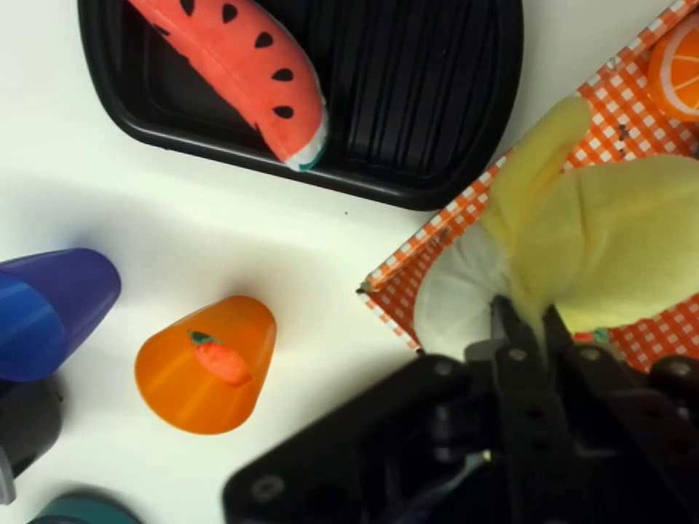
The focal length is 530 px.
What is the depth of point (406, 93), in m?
0.338
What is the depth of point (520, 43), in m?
0.300
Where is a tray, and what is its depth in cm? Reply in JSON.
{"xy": [417, 59], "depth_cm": 33.2}
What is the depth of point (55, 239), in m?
0.401
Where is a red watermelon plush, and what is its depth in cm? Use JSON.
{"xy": [242, 52], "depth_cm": 29.7}
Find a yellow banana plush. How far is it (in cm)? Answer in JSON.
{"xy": [609, 235], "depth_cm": 16.3}
